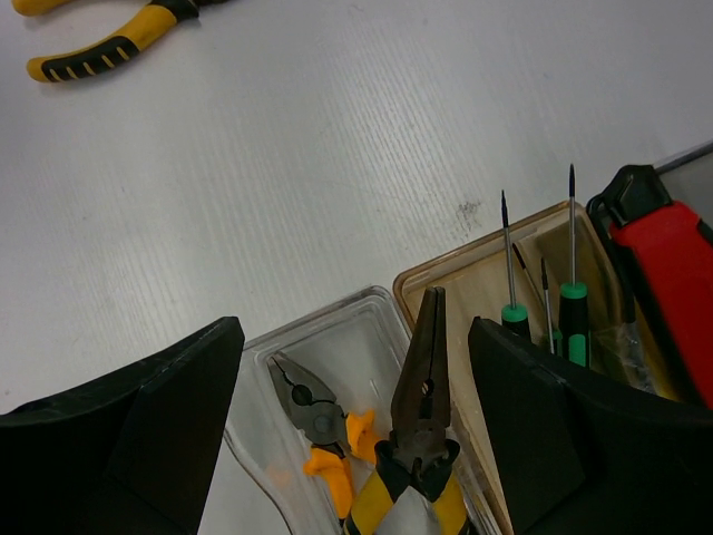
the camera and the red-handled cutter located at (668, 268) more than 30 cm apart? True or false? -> false
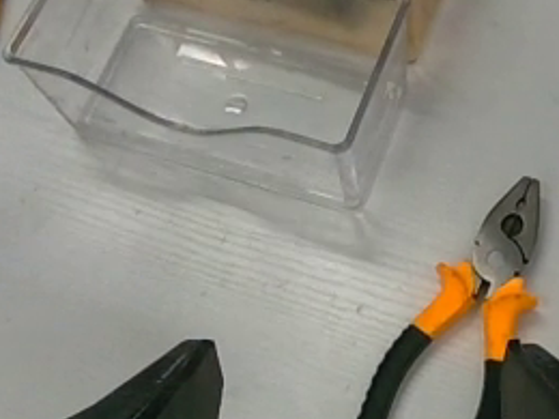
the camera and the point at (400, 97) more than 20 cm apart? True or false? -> true
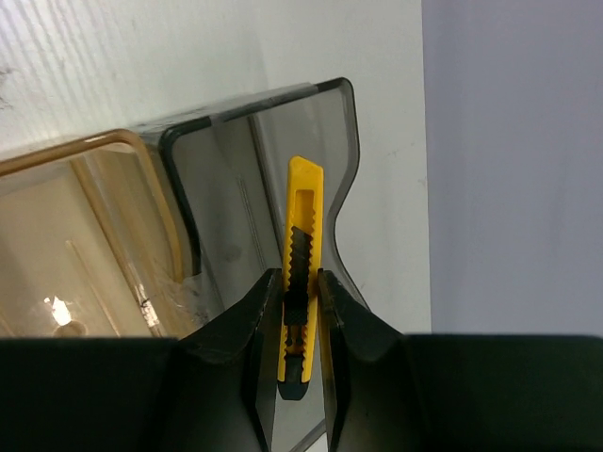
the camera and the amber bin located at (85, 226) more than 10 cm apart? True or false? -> true
